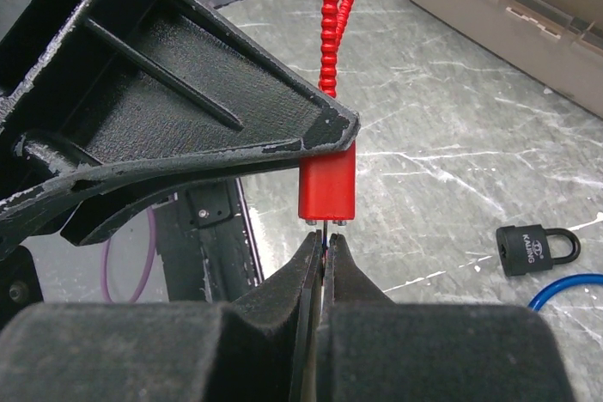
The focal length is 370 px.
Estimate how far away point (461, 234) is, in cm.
45.9
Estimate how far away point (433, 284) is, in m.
0.447
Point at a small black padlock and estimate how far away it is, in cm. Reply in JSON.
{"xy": [525, 255], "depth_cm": 41.7}
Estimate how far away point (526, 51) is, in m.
0.463
